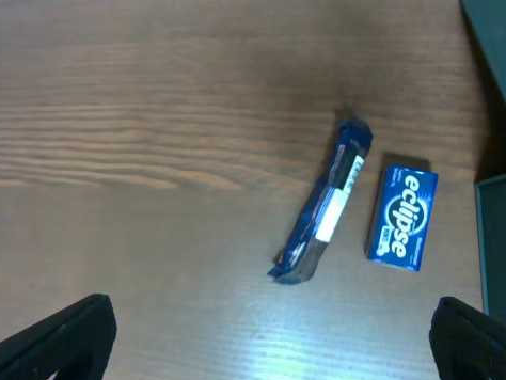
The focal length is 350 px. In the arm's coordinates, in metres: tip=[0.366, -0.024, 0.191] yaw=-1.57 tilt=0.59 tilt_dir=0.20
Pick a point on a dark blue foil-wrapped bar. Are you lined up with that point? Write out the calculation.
Dark blue foil-wrapped bar: pixel (294, 268)
Spot straight below the gripper: (297, 262)
Offset right in the image ≈ -0.003 m
Offset up in the image ≈ -0.005 m
Image right, in the arm's axes = (cos(yaw), sin(yaw)) = (cos(-1.57), sin(-1.57)) = (0.001, -1.000)
Image up, in the arm's axes = (-sin(yaw), cos(yaw)) = (1.000, 0.001)
Move = offset right · image right + offset up · image up = -0.003 · (0.001, -1.000) + (-0.005) · (1.000, 0.001) = (-0.005, 0.003) m
Goal = tip + move = (0.366, -0.024) + (-0.005, 0.003) = (0.361, -0.021) m
Length of the move = √((-0.005)² + 0.003²) = 0.006 m
Lined up (within 0.02 m)? 0.006 < 0.02, so yes
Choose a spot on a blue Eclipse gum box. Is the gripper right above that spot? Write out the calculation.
Blue Eclipse gum box: pixel (398, 233)
Spot straight below the gripper: (297, 262)
Offset right in the image ≈ 0.076 m
Offset up in the image ≈ 0.022 m
Image right, in the arm's axes = (cos(yaw), sin(yaw)) = (cos(-1.57), sin(-1.57)) = (0.001, -1.000)
Image up, in the arm's axes = (-sin(yaw), cos(yaw)) = (1.000, 0.001)
Move = offset right · image right + offset up · image up = 0.076 · (0.001, -1.000) + 0.022 · (1.000, 0.001) = (0.022, -0.076) m
Goal = tip + move = (0.366, -0.024) + (0.022, -0.076) = (0.388, -0.100) m
Length of the move = √(0.022² + (-0.076)²) = 0.079 m
Lined up (within 0.02 m)? 0.079 ≥ 0.02, so no
